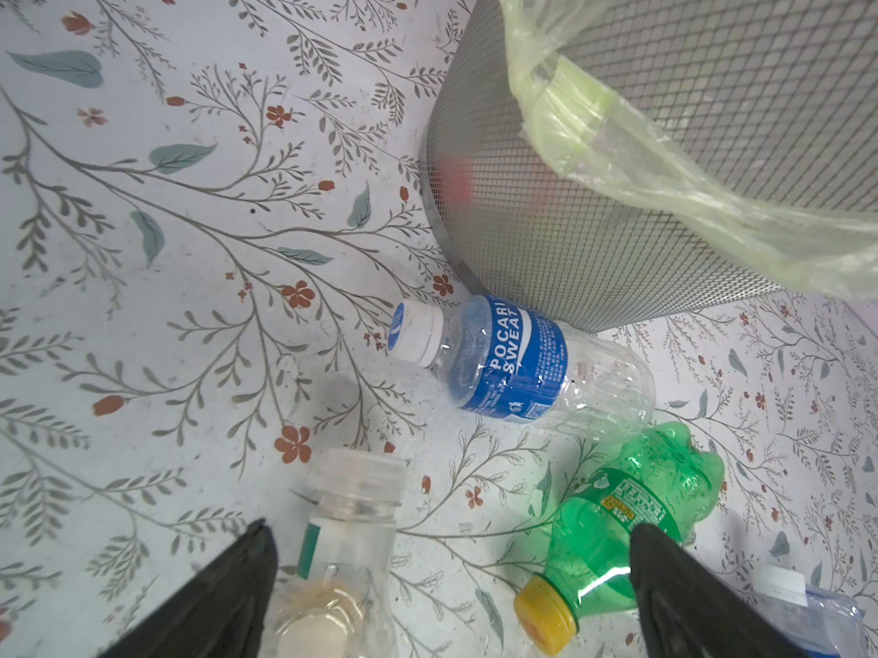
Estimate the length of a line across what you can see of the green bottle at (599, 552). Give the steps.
Physical span ≈ 14.9 cm
Edges: (531, 640), (690, 438)
Apparent span = √((690 - 531)² + (640 - 438)²) = 257 px
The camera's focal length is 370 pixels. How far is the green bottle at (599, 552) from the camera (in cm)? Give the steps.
Distance from the camera = focal length × physical span / apparent span = 370 × 14.9 / 257 = 21.5 cm
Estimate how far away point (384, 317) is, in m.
0.23
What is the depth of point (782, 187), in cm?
10.8
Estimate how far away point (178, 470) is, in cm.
17.0
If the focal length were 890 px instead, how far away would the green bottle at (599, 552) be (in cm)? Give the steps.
Distance from the camera = focal length × physical span / apparent span = 890 × 14.9 / 257 = 51.6 cm
